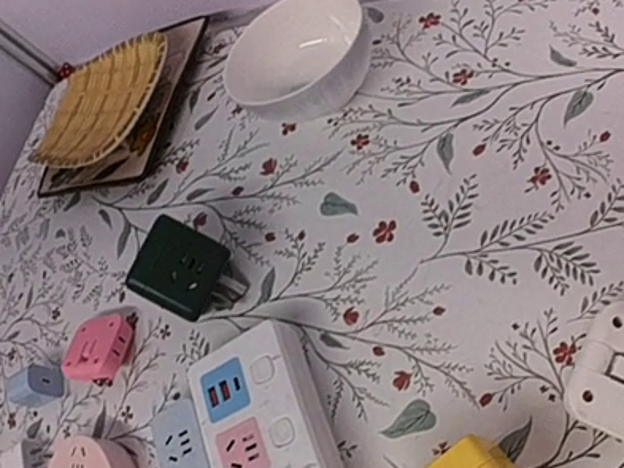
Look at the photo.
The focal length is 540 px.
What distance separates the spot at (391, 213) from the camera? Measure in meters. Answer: 0.360
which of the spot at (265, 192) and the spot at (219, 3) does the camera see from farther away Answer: spot at (219, 3)
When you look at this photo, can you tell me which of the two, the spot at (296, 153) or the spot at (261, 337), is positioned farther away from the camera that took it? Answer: spot at (296, 153)
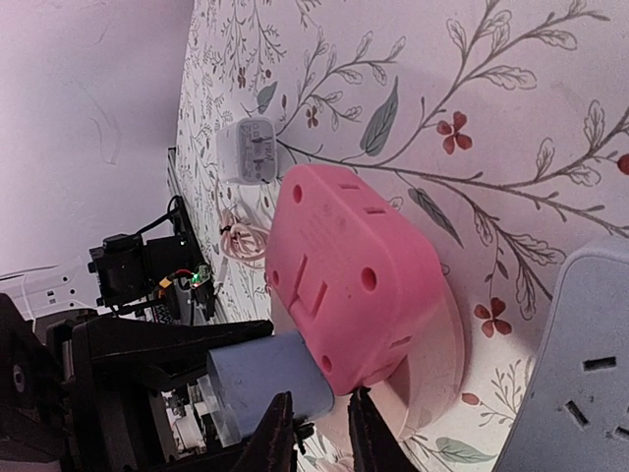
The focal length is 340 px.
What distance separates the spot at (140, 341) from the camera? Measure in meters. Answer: 0.117
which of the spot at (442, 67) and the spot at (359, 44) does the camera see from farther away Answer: spot at (359, 44)
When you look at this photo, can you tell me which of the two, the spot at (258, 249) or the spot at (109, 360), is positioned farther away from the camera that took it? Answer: spot at (258, 249)
